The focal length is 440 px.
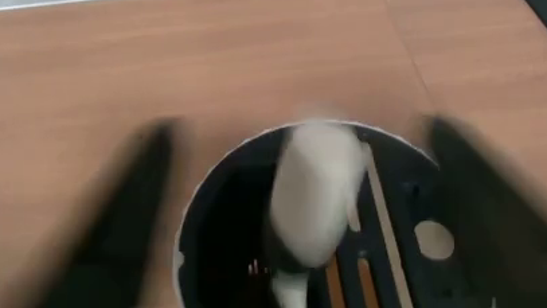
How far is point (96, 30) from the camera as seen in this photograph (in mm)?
588

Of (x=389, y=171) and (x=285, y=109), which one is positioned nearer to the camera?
(x=389, y=171)

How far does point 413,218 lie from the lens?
0.211 meters

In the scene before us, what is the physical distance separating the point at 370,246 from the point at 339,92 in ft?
1.142

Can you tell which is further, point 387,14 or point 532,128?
point 387,14

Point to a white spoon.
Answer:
[311, 193]

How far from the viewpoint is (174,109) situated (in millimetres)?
509

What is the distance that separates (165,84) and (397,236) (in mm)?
395

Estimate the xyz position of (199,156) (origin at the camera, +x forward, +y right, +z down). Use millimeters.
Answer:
(471, -78, 3)

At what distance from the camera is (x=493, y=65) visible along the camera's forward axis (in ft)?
1.829

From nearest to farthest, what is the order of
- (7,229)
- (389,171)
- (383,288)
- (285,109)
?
(383,288) < (389,171) < (7,229) < (285,109)

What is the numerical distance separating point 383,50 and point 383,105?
0.318ft

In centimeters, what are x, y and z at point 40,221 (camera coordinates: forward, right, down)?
(42.6, -22.5, 6.5)

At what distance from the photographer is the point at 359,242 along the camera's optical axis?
0.203 meters

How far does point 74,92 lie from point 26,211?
0.522 ft

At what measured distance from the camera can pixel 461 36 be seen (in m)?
0.588

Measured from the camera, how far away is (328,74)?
545 mm

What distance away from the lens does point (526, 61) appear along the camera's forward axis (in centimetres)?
56.3
